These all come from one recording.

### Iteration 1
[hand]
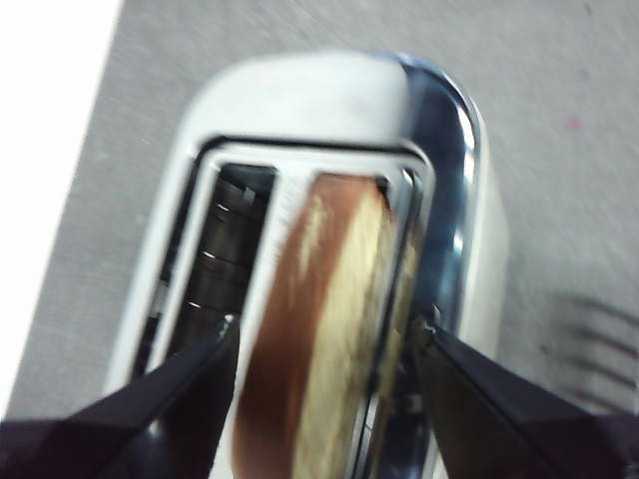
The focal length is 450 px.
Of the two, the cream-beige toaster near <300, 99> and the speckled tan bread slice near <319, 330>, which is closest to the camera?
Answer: speckled tan bread slice

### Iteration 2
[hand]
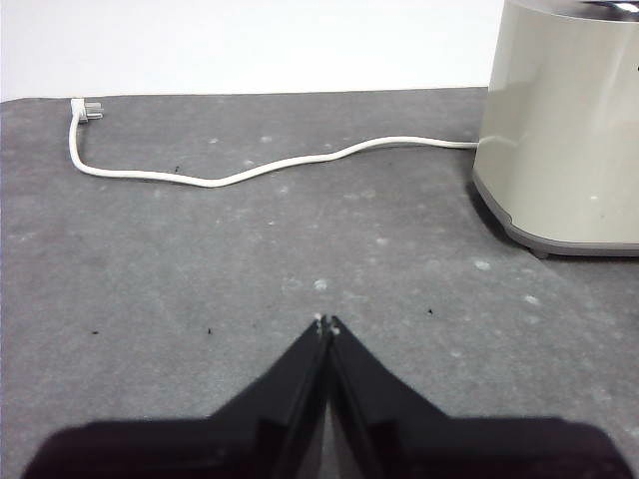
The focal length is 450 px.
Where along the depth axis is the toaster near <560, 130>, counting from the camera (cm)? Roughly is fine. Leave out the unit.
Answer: 30
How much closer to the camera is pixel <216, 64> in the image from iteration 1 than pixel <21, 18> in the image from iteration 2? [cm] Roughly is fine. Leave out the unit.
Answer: 16
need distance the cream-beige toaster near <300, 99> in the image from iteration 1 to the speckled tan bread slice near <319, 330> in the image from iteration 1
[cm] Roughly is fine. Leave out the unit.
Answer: 11
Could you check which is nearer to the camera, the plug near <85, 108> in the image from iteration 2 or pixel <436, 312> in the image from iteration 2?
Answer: pixel <436, 312> in the image from iteration 2
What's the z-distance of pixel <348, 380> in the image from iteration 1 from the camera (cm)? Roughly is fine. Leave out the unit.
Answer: 17
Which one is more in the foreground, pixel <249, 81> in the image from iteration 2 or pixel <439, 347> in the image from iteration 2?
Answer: pixel <439, 347> in the image from iteration 2
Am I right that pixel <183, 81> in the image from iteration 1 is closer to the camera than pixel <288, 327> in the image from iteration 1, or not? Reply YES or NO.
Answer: NO
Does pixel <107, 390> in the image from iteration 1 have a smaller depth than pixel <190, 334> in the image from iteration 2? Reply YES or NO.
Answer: YES
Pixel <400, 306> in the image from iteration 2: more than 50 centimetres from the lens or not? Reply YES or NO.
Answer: NO
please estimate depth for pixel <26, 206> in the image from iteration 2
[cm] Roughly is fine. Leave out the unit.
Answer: 43
